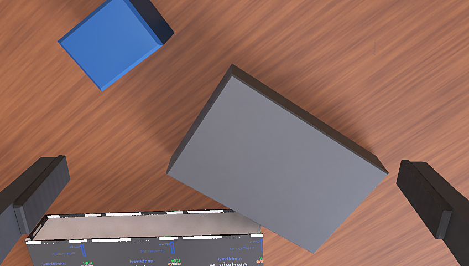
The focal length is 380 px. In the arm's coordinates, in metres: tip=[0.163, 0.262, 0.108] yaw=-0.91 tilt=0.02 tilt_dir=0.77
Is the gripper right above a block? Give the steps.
Block: pixel (115, 39)
Where the gripper would land: (234, 104)
Error right in the picture ≈ -0.050 m
Error up in the picture ≈ 0.032 m
Picture right, in the arm's axes = (cos(yaw), sin(yaw)) = (cos(-0.91), sin(-0.91)) = (0.614, -0.790)
Picture up, in the arm's axes = (-sin(yaw), cos(yaw)) = (0.790, 0.614)
Move = error right × picture right + error up × picture up = -0.050 × (0.614, -0.790) + 0.032 × (0.790, 0.614) = (-0.005, 0.059) m
New position = tip + move = (0.163, 0.262) + (-0.005, 0.059) = (0.158, 0.321) m
Length of the move = √((-0.005)² + 0.059²) = 0.059 m
Lined up (within 0.02 m)? 0.059 ≥ 0.02, so no
